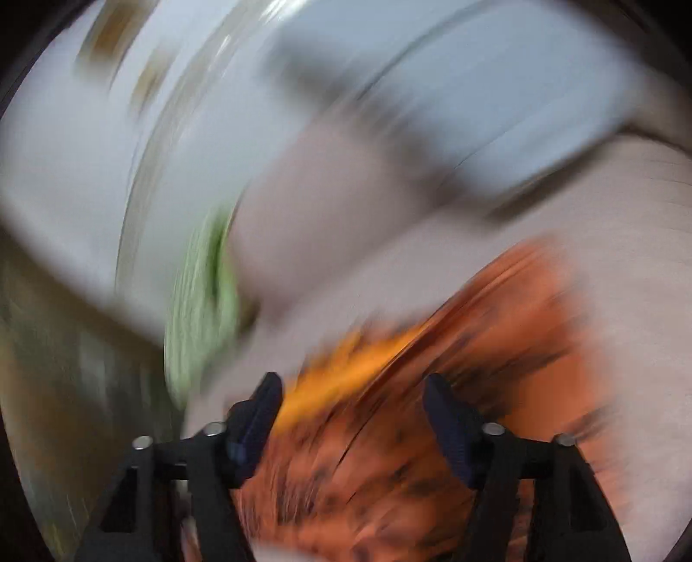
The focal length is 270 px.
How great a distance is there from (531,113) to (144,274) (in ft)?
4.260

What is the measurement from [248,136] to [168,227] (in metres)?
0.449

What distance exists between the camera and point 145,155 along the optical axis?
1.729ft

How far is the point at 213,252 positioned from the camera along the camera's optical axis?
25.41 inches

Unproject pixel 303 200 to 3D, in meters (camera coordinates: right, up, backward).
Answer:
(-0.074, 0.161, -0.398)

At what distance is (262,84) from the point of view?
440mm

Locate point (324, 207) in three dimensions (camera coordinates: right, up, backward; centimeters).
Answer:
(-4.0, 14.5, -39.0)

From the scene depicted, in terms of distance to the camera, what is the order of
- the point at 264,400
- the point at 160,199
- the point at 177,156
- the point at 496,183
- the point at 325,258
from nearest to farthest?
1. the point at 264,400
2. the point at 496,183
3. the point at 325,258
4. the point at 177,156
5. the point at 160,199

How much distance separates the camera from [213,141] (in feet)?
1.772

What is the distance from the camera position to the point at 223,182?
639 millimetres

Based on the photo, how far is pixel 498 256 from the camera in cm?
24.3

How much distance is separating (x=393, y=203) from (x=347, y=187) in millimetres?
71

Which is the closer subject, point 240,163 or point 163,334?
point 240,163

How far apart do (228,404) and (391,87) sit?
679 millimetres

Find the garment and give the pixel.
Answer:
[497,346]

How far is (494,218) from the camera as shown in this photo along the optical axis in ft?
0.874

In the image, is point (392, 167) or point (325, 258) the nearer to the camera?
point (392, 167)

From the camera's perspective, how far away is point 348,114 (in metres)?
0.324
